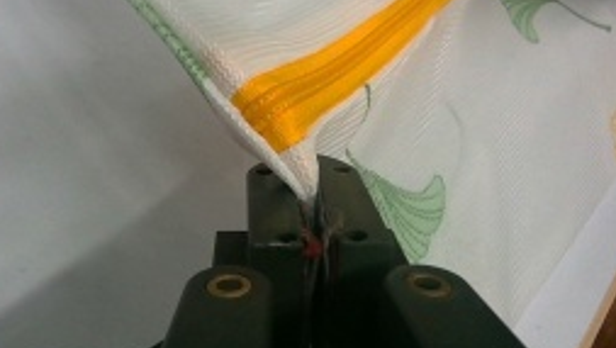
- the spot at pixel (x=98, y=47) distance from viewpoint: 14.0 centimetres
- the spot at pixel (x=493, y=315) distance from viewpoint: 6.7 centimetres
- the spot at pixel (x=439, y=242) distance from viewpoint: 17.5 centimetres
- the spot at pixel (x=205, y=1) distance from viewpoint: 16.1 centimetres
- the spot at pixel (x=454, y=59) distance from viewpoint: 21.2 centimetres
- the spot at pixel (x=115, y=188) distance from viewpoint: 13.4 centimetres
